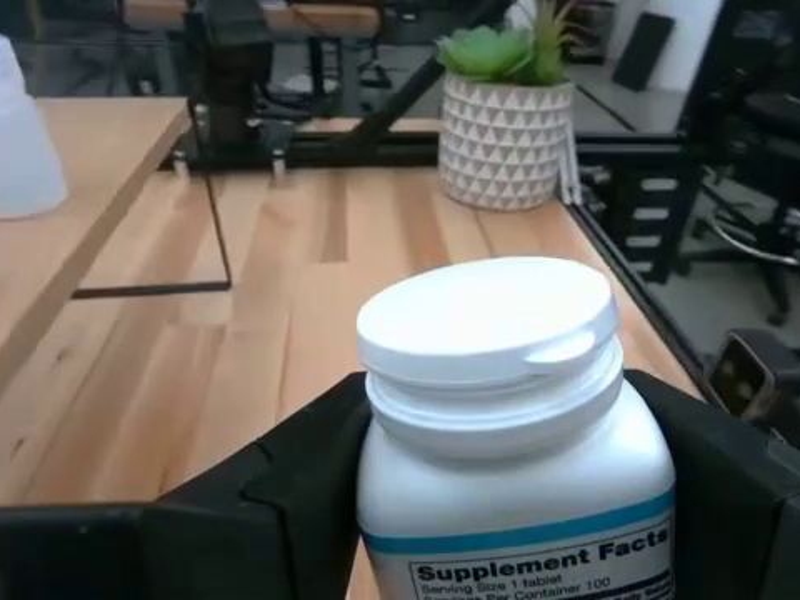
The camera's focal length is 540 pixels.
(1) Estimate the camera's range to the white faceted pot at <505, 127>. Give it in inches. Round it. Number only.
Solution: 21
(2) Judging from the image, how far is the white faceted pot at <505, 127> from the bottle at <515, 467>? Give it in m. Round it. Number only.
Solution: 0.49
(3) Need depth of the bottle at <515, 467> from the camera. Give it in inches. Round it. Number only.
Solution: 3
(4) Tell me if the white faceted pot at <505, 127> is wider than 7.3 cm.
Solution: yes
